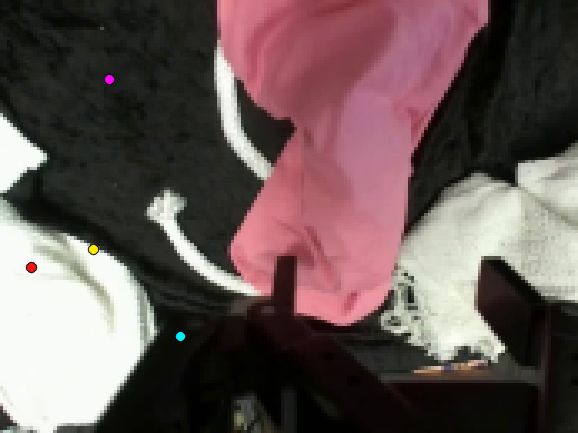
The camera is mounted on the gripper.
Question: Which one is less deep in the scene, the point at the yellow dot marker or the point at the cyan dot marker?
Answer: the point at the cyan dot marker

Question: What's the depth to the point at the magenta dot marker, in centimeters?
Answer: 30.0cm

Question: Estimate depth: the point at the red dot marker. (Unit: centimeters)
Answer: 32.5cm

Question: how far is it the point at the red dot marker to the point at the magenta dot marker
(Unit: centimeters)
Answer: 14.6cm

